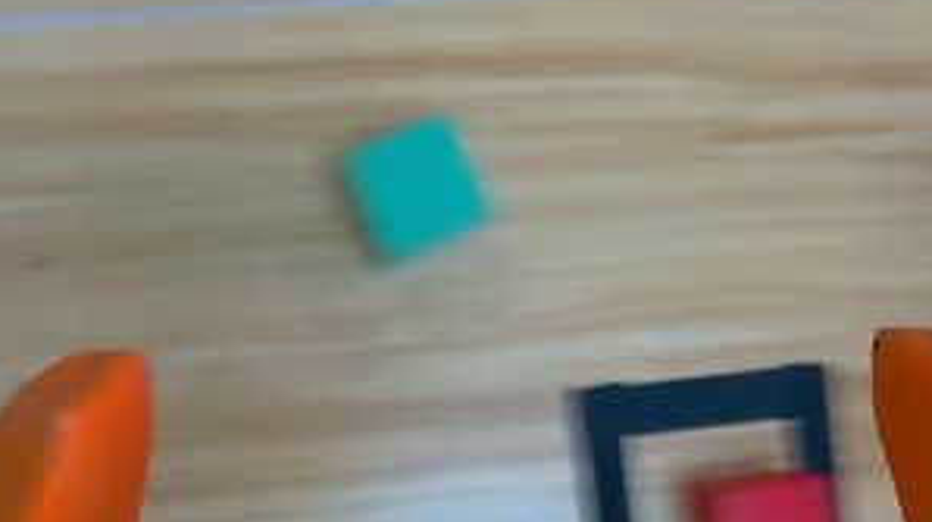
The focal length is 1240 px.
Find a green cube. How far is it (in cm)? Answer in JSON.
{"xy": [420, 198], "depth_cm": 41.9}
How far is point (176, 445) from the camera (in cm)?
44.3
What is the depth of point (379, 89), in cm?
46.1
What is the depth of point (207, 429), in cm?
44.4
